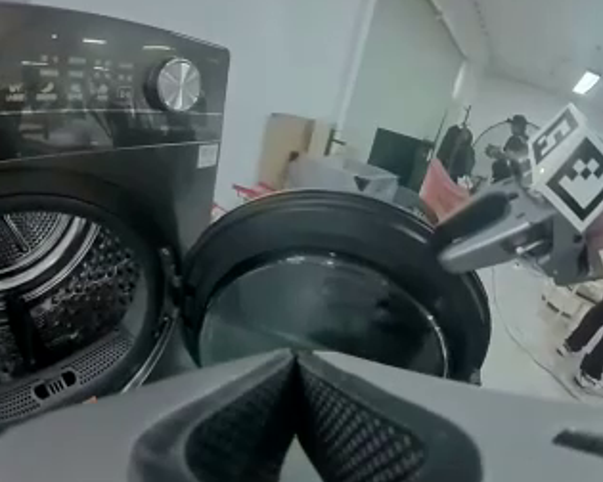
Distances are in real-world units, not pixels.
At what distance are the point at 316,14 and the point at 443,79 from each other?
11.691ft

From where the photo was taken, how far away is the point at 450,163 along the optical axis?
431.7 centimetres

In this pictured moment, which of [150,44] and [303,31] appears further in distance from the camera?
[303,31]

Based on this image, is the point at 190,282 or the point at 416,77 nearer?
the point at 190,282

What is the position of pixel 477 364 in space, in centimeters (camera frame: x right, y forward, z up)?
(22.5, 32.9, -16.2)

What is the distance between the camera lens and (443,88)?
406.0cm

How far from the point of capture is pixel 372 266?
32.5 centimetres

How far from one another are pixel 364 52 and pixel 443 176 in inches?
89.54

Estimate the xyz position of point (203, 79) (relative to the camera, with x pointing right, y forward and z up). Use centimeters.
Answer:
(-12.9, 33.5, 21.2)

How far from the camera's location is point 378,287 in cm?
32.9

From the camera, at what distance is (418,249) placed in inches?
12.10

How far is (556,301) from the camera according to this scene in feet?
8.340

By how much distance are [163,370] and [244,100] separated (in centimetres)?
124.4

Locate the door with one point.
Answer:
(335,303)

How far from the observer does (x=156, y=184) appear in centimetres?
35.3

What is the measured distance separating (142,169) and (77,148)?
0.088 m

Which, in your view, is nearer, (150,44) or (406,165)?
(150,44)

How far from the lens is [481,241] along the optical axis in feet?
0.803
